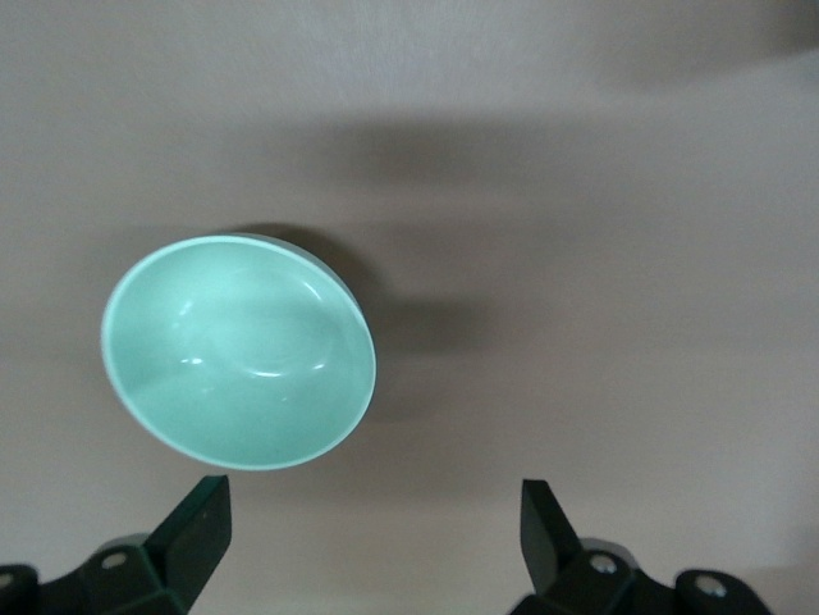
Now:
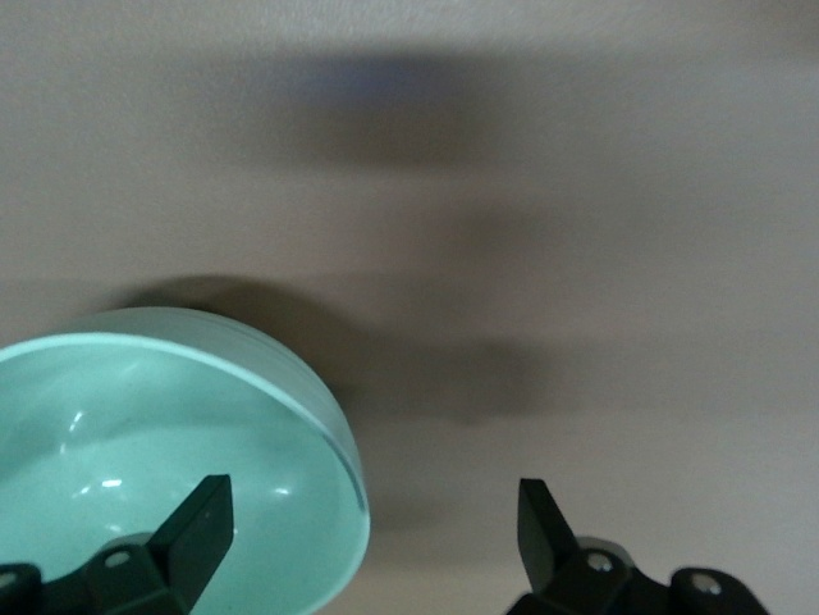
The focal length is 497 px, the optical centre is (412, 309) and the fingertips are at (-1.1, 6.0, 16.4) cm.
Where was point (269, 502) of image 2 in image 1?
[308, 377]
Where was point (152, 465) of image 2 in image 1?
[235, 346]
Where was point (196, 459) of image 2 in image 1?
[266, 343]
